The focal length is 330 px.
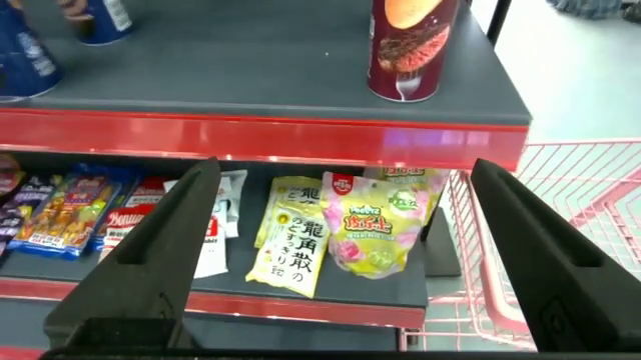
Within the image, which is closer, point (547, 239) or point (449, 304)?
point (547, 239)

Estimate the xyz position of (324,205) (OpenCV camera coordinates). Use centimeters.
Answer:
(1.2, 4.2, 55.0)

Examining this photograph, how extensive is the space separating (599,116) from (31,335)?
2.590 m

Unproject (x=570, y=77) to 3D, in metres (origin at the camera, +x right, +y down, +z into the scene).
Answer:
(1.555, -0.634, 1.994)

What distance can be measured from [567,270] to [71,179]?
93.0 centimetres

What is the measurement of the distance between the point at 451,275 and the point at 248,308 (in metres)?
0.732

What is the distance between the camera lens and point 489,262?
410 millimetres

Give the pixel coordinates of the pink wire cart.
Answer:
(469, 275)

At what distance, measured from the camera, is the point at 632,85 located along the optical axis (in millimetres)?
1916

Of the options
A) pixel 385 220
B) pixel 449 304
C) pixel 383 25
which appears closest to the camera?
pixel 383 25

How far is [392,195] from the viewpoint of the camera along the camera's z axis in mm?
513

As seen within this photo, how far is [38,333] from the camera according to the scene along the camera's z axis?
918 mm

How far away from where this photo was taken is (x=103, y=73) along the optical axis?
0.338 m

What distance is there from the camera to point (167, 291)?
0.271 ft

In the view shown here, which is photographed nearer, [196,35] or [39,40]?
[39,40]

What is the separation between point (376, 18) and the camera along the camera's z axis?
25.1 centimetres

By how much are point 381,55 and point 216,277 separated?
519 millimetres

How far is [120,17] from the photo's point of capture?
1.252 feet
